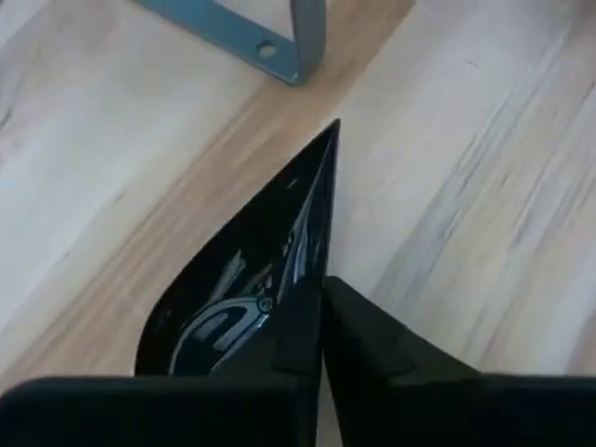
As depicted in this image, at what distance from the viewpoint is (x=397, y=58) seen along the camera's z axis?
14.2cm

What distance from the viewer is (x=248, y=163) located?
0.133 metres

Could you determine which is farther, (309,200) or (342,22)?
(342,22)

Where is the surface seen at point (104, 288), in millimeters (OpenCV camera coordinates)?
(-60, 20, 122)

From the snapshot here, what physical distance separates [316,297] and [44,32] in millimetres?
157

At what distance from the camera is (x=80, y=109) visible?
14.5 cm

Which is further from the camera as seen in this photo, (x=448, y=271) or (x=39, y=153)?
(x=39, y=153)

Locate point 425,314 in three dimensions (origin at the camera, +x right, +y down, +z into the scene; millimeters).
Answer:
(35, 26, 113)

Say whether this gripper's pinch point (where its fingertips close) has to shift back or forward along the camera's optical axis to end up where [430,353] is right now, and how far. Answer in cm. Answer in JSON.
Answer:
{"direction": "back", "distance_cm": 4.4}

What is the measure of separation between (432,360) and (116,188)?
113 mm

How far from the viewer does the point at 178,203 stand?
0.130m

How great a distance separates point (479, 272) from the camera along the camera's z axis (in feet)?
0.381

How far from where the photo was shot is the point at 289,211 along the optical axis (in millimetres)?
114

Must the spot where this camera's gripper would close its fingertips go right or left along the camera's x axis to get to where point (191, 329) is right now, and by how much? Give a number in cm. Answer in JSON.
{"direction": "left", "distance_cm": 3.5}

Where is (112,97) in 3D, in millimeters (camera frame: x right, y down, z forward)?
(-68, -46, 145)

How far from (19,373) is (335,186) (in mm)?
111

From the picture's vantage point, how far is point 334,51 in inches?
5.70

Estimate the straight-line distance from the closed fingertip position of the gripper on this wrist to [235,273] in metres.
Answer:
0.025

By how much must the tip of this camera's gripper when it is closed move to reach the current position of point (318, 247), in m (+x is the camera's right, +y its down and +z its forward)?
(-0.001, -0.013, 0.003)

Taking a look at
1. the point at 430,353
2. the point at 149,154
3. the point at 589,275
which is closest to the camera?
the point at 430,353

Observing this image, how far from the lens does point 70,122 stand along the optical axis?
14.3 centimetres

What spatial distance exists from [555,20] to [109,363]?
0.185m

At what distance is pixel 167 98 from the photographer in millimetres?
143

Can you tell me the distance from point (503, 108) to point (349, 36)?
0.059m

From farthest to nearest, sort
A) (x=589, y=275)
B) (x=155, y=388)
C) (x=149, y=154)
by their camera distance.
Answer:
(x=149, y=154) → (x=589, y=275) → (x=155, y=388)

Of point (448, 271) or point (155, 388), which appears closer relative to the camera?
point (155, 388)

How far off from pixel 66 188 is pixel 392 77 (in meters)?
0.118
